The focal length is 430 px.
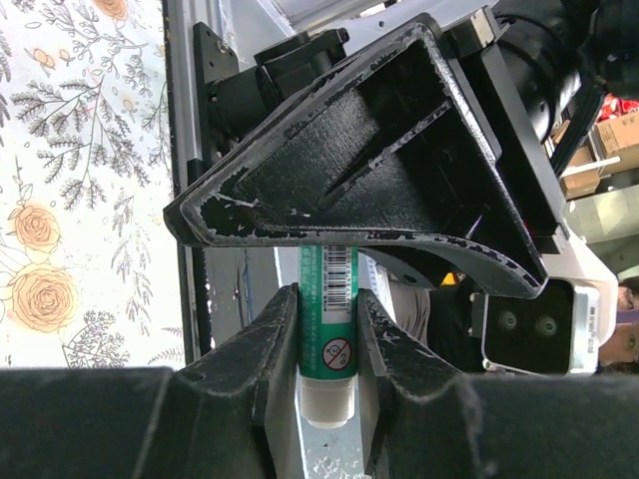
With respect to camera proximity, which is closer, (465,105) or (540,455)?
(540,455)

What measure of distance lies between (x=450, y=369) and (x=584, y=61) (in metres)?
0.161

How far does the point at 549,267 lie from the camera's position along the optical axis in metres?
0.174

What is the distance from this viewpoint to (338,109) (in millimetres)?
119

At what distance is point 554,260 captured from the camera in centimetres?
17.2

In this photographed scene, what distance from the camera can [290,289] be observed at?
13.7cm

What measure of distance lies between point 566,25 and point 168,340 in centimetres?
31.0

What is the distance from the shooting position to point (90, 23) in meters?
0.336

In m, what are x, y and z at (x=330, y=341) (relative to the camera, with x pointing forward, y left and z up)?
(0.130, -0.004, -0.031)

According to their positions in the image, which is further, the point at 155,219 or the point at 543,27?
the point at 155,219

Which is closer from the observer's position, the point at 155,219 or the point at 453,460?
the point at 453,460

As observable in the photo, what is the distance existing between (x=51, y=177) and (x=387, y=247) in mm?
226

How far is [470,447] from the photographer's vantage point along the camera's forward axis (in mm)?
36

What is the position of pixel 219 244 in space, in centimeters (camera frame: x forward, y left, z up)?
(10.8, 2.5, -0.1)

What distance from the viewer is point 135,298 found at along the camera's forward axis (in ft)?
1.011

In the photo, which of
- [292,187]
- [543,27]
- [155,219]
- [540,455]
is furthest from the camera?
[155,219]

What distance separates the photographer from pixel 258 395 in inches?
2.76

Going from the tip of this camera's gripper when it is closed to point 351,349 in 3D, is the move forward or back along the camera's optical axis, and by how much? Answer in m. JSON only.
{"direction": "back", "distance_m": 0.018}

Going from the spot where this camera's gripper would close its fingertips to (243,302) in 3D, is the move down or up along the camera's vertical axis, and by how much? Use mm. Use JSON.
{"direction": "down", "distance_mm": 42}

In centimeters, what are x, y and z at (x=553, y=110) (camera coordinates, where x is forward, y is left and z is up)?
(16.6, -9.3, 5.1)

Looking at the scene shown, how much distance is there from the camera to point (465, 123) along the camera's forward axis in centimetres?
12.6

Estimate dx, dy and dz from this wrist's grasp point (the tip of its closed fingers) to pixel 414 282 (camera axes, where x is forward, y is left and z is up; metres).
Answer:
(0.049, -0.042, 0.000)

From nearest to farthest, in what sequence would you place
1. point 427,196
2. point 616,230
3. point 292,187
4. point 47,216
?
point 292,187 < point 427,196 < point 47,216 < point 616,230

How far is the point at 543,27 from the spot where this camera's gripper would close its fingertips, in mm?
139

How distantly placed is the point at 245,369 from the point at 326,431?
0.468 metres

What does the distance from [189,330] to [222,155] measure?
0.593 feet

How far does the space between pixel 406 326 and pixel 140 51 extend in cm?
83.8
